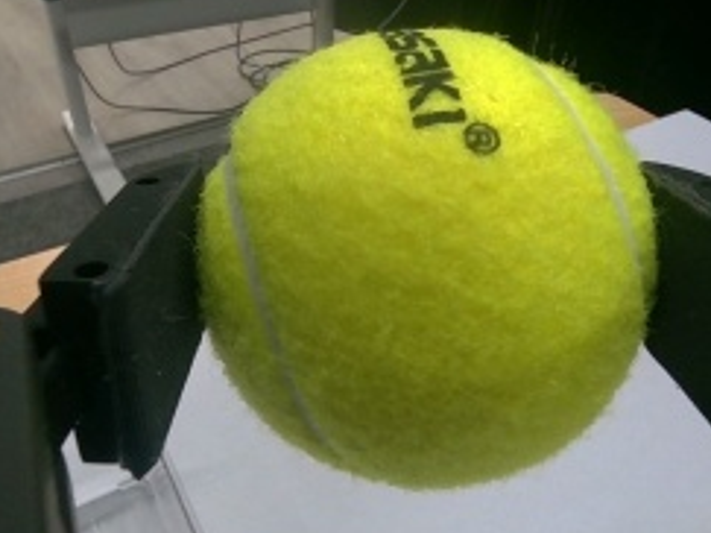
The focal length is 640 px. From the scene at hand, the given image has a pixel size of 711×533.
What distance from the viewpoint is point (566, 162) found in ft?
0.275

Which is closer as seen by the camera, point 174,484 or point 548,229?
point 548,229

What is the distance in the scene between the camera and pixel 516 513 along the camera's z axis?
290 millimetres

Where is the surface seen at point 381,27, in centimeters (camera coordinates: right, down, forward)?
(8.5, -75.5, 199.8)

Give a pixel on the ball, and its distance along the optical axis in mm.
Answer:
(422, 253), 79 mm

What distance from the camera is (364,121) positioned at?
0.270 feet

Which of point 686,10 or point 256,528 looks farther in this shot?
point 686,10

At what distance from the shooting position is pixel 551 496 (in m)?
0.298

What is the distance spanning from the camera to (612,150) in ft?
0.296

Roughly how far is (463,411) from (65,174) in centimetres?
185.1

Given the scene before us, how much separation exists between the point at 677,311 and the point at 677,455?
0.267 meters

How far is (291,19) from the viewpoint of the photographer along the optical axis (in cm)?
257.6

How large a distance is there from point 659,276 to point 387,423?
0.050m

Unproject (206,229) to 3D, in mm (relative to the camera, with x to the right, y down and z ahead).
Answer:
(-22, -6, 96)

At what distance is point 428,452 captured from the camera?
8.7 cm

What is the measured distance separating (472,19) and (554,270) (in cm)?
185.0

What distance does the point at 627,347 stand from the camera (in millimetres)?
91

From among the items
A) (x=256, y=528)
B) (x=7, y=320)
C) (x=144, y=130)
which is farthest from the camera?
(x=144, y=130)
